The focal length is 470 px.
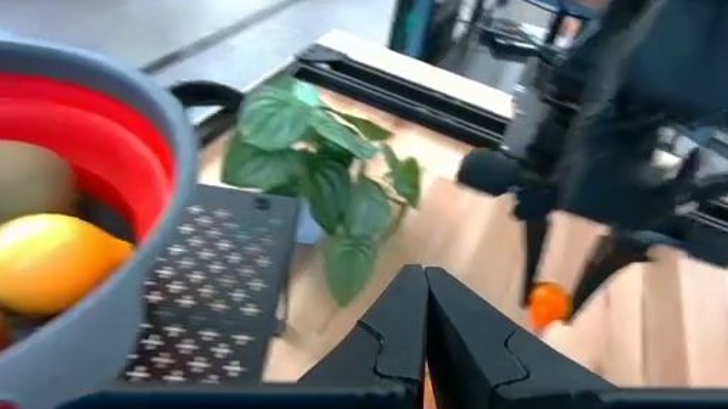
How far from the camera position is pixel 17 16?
238.5 cm

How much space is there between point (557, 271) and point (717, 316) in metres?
0.172

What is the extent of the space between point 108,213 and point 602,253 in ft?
1.010

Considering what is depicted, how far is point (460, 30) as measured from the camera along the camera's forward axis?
2.455 meters

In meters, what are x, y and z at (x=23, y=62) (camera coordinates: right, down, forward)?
(-0.167, -0.070, 0.234)

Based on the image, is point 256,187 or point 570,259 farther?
point 570,259

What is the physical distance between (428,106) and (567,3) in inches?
42.15

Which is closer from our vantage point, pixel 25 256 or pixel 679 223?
pixel 25 256

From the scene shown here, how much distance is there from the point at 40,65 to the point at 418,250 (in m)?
0.339

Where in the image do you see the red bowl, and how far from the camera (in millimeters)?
(89, 124), 241 millimeters

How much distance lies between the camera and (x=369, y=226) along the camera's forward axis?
1.250ft

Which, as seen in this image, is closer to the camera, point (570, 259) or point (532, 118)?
point (570, 259)

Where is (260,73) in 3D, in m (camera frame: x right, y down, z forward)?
(-0.509, -0.644, 2.328)

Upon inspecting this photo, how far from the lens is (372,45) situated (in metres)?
0.787

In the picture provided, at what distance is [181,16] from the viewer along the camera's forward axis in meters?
2.661

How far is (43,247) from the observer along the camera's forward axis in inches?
7.53

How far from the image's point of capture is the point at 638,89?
0.233m

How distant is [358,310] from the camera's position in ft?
1.337
